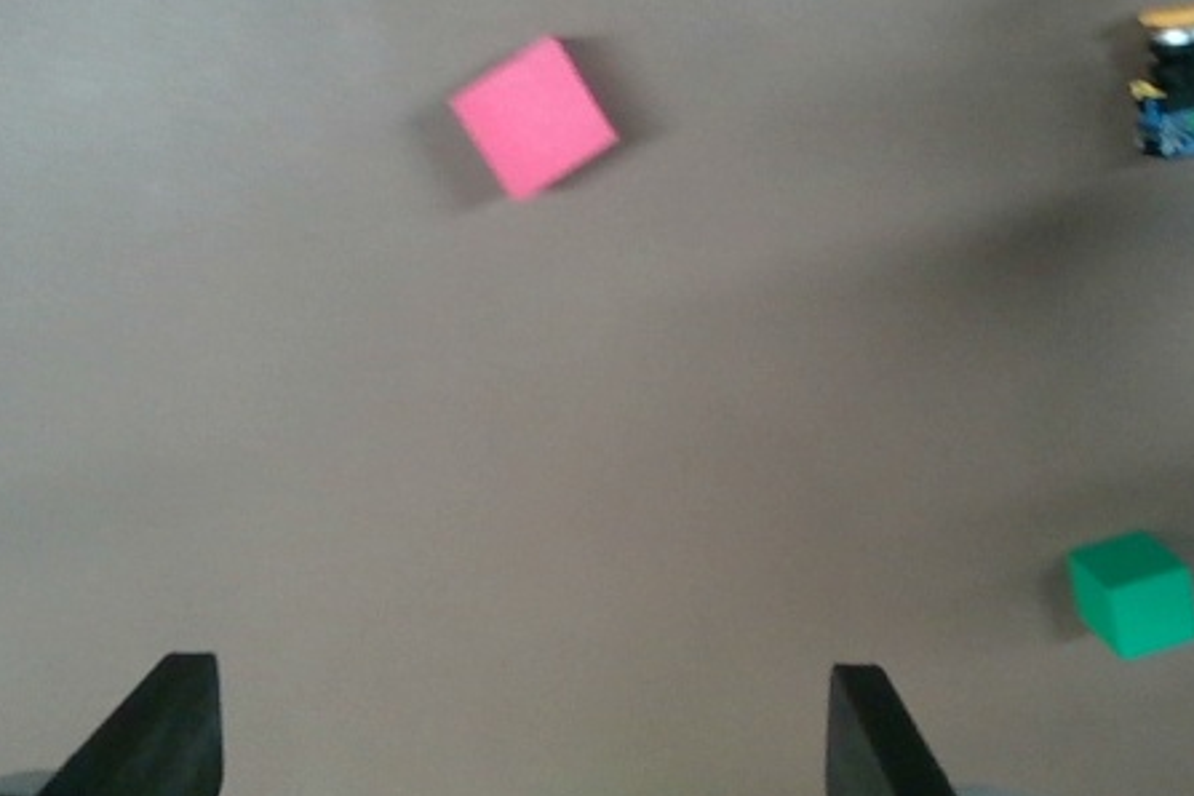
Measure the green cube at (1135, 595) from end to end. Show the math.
Real size ≈ 6.8 cm
Edge pixels: (1118, 538), (1153, 653)
Size in pixels = sqrt((1153 - 1118)^2 + (653 - 538)^2) = 120 px
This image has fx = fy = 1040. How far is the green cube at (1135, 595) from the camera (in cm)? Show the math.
Distance from the camera = focal length * real size / size in pixels = 1040 * 6.8 / 120 = 58.9 cm
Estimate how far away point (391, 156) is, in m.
0.565
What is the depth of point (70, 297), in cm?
57.6
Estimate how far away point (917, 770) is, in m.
0.119
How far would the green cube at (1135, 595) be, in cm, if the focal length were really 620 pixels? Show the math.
Distance from the camera = focal length * real size / size in pixels = 620 * 6.8 / 120 = 35.1 cm
